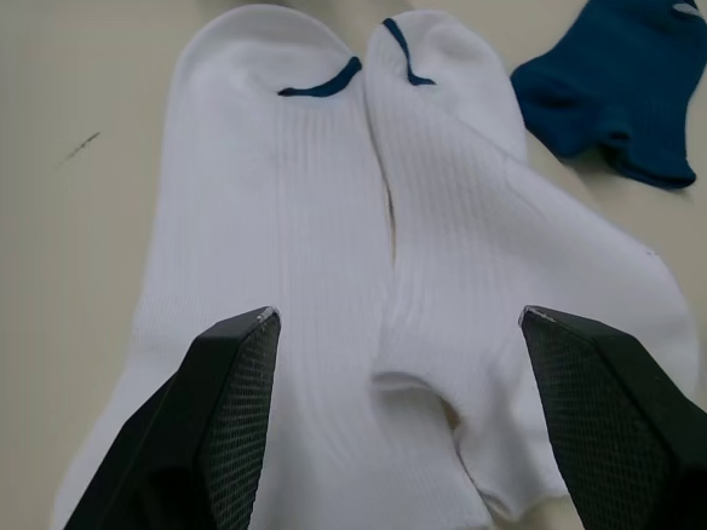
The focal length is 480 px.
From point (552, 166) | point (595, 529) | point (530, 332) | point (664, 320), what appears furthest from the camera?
point (552, 166)

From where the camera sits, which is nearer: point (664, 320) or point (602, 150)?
point (664, 320)

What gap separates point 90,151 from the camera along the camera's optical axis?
16.8cm

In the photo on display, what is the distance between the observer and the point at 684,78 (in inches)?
10.46

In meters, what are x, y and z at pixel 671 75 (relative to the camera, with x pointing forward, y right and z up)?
(0.263, 0.180, 0.107)

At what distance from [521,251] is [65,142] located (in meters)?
0.163

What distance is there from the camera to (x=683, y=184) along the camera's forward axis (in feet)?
0.690

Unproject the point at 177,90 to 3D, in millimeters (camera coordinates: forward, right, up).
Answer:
(191, -70, 70)

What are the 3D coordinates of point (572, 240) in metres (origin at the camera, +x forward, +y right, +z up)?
(0.156, 0.073, 0.008)

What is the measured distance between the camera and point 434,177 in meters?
0.171

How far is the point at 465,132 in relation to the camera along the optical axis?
179 mm

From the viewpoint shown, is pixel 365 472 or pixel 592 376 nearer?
pixel 592 376

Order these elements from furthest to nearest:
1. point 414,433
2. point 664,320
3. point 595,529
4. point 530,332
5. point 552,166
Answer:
point 552,166 → point 664,320 → point 414,433 → point 530,332 → point 595,529

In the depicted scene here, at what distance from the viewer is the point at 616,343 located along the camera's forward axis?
0.074 meters

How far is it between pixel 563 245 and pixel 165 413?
0.135 m

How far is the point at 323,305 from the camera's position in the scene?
0.482ft

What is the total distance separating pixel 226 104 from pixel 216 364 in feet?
0.475

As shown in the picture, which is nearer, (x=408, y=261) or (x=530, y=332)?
(x=530, y=332)

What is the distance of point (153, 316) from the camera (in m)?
0.137

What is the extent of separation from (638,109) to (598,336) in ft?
0.682

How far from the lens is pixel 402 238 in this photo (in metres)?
0.165

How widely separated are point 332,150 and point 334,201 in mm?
26

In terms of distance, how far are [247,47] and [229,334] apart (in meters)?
0.172
